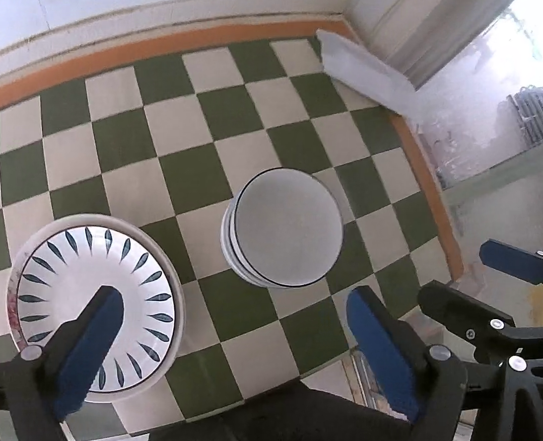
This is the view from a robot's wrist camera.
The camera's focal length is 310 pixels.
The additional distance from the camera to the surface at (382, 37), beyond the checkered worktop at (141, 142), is 5.7 inches.
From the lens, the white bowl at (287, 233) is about 11.4 inches away.
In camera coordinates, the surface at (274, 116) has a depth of 17.2 inches.
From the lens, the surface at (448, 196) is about 24.4 inches away.
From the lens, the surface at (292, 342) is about 15.1 inches away.
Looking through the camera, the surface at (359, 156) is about 18.2 inches away.
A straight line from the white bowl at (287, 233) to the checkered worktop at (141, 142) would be 9.4 inches long.
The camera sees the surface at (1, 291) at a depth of 11.3 inches.
